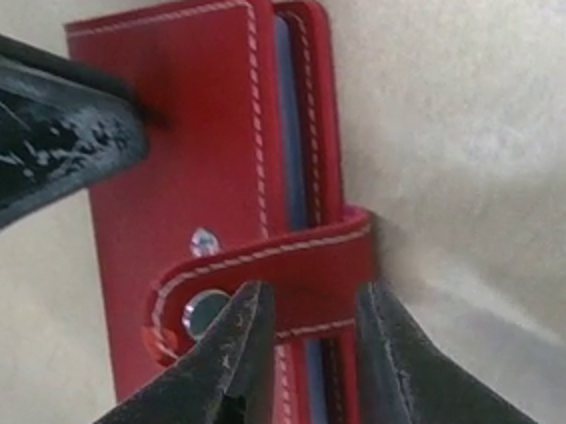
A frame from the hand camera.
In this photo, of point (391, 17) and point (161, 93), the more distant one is point (161, 93).
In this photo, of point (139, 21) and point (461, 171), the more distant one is point (139, 21).
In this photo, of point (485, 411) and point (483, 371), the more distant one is point (483, 371).
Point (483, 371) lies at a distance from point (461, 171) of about 3.8 cm.
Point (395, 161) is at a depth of 16.4 cm.
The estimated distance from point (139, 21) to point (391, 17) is 5.5 cm.
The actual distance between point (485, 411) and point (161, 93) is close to 11.4 cm.
